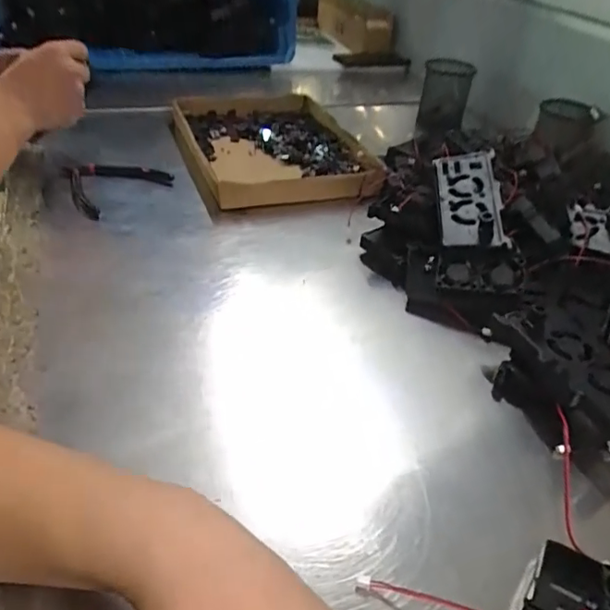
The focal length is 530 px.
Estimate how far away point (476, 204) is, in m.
0.557
